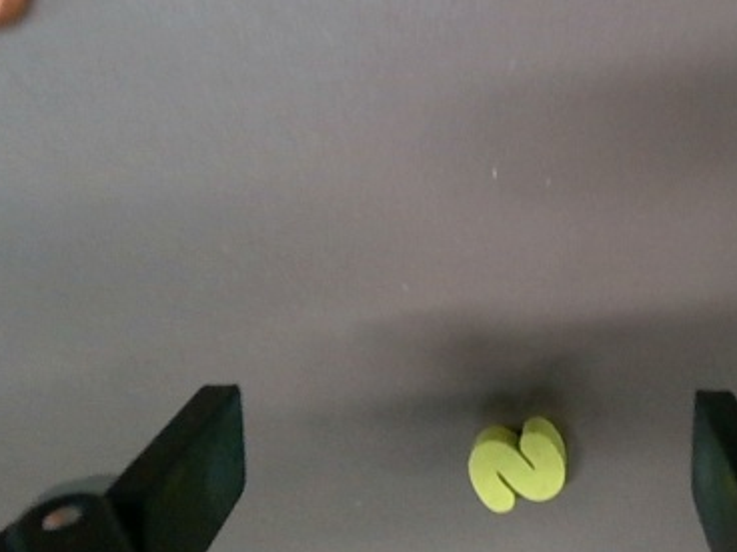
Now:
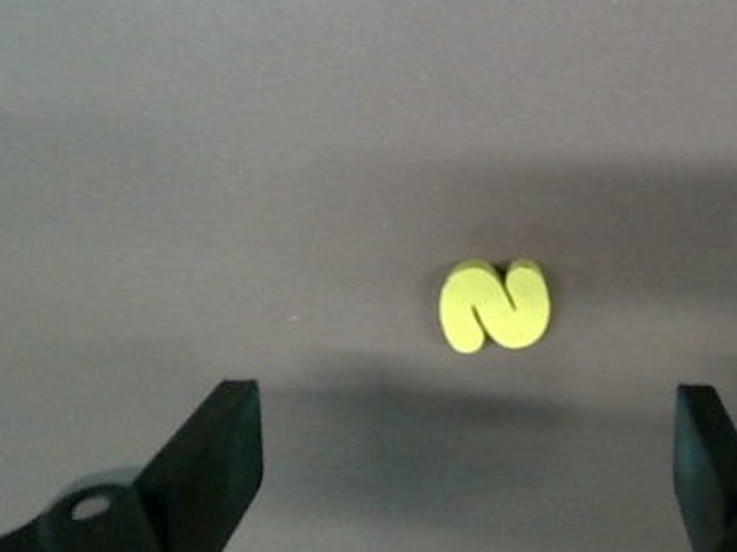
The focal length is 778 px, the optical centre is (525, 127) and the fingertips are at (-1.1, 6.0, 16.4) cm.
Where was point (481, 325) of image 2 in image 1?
[509, 486]
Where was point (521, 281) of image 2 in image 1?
[532, 444]
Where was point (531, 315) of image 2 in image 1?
[549, 471]
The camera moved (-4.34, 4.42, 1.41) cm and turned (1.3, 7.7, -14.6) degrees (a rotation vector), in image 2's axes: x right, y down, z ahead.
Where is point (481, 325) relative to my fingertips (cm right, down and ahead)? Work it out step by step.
Match in image 1: (509, 486)
Lens distortion: small
Without the rotation = (509, 486) rotated by (-1.3, -7.7, 14.6) degrees = (308, 485)
Disparity in x = 308 - 481 = -173 px
Pixels from centre = 308 - 525 = -217 px
Depth = (focal length · move right - pixels from centre · move ahead) / disparity = (778 · (-4.34) - (-217) · 1.41) / (-173) = (-3376.52 - (-305.97)) / (-173) = -3070.55 / (-173) = 17.7 cm
Right of the camera = (x - centre x) · depth / focal length = (481 - 525) · 17.7 / 778 = -1.0 cm
Down from the camera = (y - centre y) · depth / focal length = (325 - 127) · 17.7 / 778 = 4.5 cm
From the fingertips = (right, down, depth) - fingertips = (-1.0, 4.5, 17.7) - (-1.1, 6.0, 16.4) = (0.1, -1.5, 1.3) cm
Would the fingertips close on that exact spot? maybe
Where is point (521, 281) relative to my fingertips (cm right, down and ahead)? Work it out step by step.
Match in image 1: (532, 444)
Lens distortion: small
Without the rotation = (532, 444) rotated by (-1.3, -7.7, 14.6) degrees = (343, 447)
Disparity in x = 343 - 521 = -178 px
Pixels from centre = 343 - 525 = -182 px
Depth = (focal length · move right - pixels from centre · move ahead) / disparity = (778 · (-4.34) - (-182) · 1.41) / (-178) = (-3376.52 - (-256.62)) / (-178) = -3119.9 / (-178) = 17.5 cm
Right of the camera = (x - centre x) · depth / focal length = (521 - 525) · 17.5 / 778 = -0.1 cm
Down from the camera = (y - centre y) · depth / focal length = (281 - 127) · 17.5 / 778 = 3.5 cm
From the fingertips = (right, down, depth) - fingertips = (-0.1, 3.5, 17.5) - (-1.1, 6.0, 16.4) = (1.0, -2.5, 1.1) cm
Would the fingertips close on that exact spot? no
